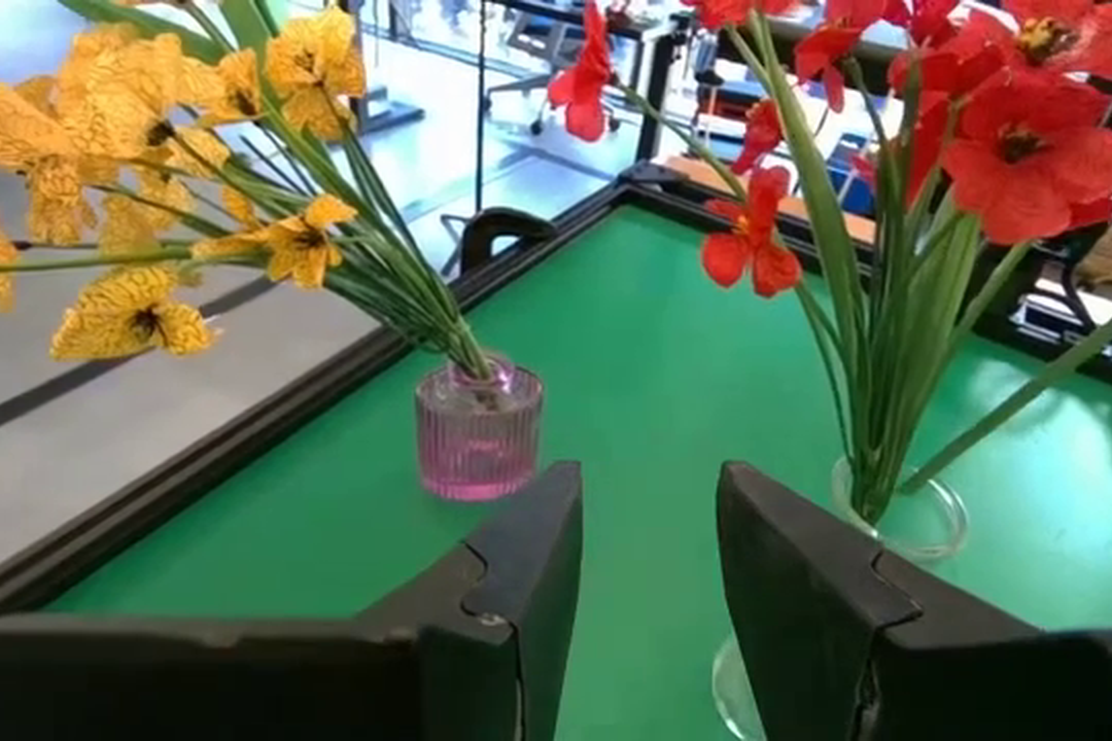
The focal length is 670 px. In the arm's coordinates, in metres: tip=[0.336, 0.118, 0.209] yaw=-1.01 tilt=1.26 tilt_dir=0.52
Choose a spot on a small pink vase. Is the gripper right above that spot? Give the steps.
Small pink vase: pixel (478, 429)
Where the gripper would land: below the picture
Gap right in the picture ≈ -0.047 m
Gap up in the picture ≈ 0.174 m
Picture right, in the arm's axes = (cos(yaw), sin(yaw)) = (cos(-1.01), sin(-1.01)) = (0.532, -0.847)
Picture up, in the arm's axes = (-sin(yaw), cos(yaw)) = (0.847, 0.532)
Move = gap right × picture right + gap up × picture up = -0.047 × (0.532, -0.847) + 0.174 × (0.847, 0.532) = (0.122, 0.132) m
Target = tip + move = (0.336, 0.118) + (0.122, 0.132) = (0.458, 0.250) m
Distance to move = √(0.122² + 0.132²) = 0.180 m
Lined up (within 0.02 m)? 0.180 ≥ 0.02, so no
